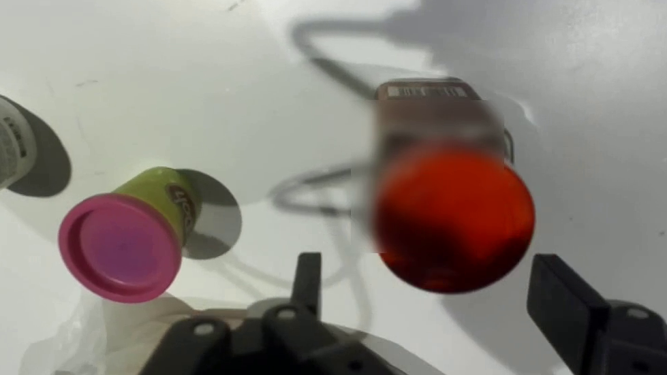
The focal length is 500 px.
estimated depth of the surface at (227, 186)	10.0 in.
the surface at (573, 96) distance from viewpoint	8.7 in.
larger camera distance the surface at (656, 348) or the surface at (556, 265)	The surface at (556, 265).
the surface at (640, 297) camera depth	10.3 in.
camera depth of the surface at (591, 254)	9.9 in.
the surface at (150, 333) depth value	10.4 in.
